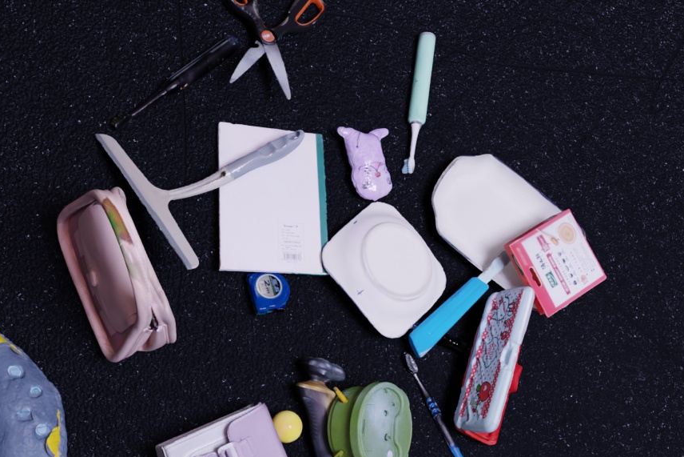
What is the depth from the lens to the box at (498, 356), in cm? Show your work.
Edge pixels: (516, 287), (476, 440)
Physical size parallel to the image plane ≈ 21.0 cm
Size in the image = √((516 - 476)² + (440 - 287)²) = 158 px
Focal length ≈ 730 px
Depth = focal length × physical size / size in the image = 730 × 21.0 / 158 = 97.0 cm
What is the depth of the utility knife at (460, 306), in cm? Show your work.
Edge pixels: (506, 253), (412, 349)
Physical size parallel to the image plane ≈ 18.5 cm
Size in the image = √((506 - 412)² + (349 - 253)²) = 134 px
Depth = focal length × physical size / size in the image = 730 × 18.5 / 134 = 100.8 cm
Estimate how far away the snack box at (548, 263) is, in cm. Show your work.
Edge pixels: (535, 226), (575, 299)
Physical size parallel to the image plane ≈ 11.7 cm
Size in the image = √((575 - 535)² + (299 - 226)²) = 83 px
Depth = focal length × physical size / size in the image = 730 × 11.7 / 83 = 102.9 cm
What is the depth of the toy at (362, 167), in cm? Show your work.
Edge pixels: (375, 129), (375, 200)
Physical size parallel to the image plane ≈ 10.1 cm
Size in the image = 200 - 129 = 71 px
Depth = focal length × physical size / size in the image = 730 × 10.1 / 71 = 103.8 cm
